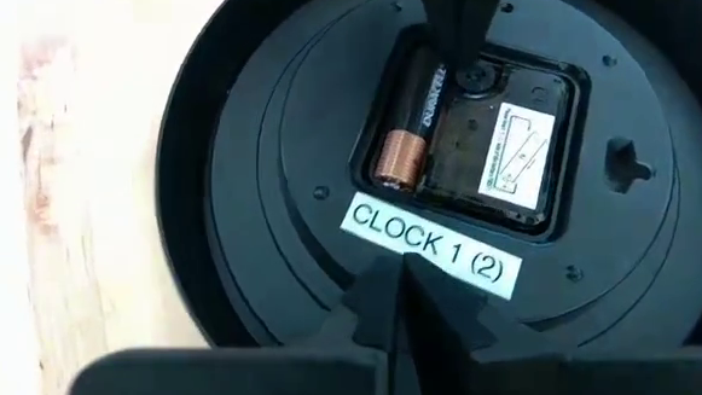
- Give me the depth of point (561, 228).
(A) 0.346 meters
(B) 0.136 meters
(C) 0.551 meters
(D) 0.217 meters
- B
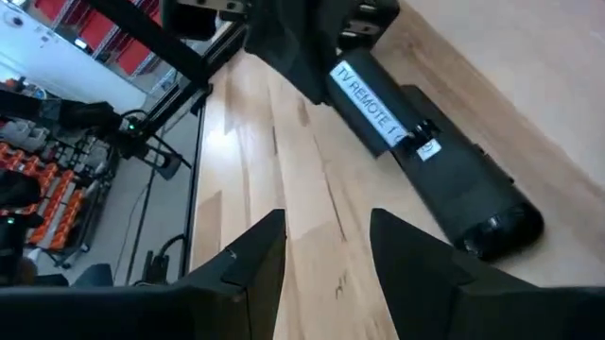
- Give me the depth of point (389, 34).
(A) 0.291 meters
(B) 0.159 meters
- A
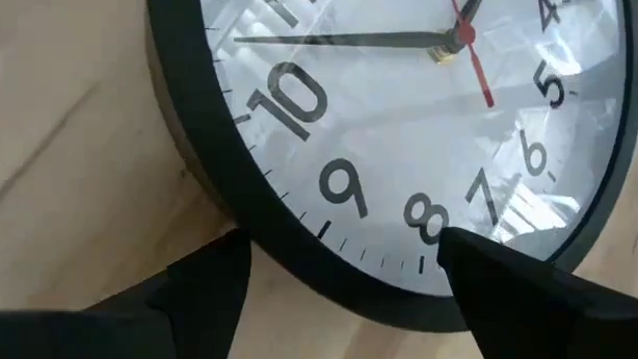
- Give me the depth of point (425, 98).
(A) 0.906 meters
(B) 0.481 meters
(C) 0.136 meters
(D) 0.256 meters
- C
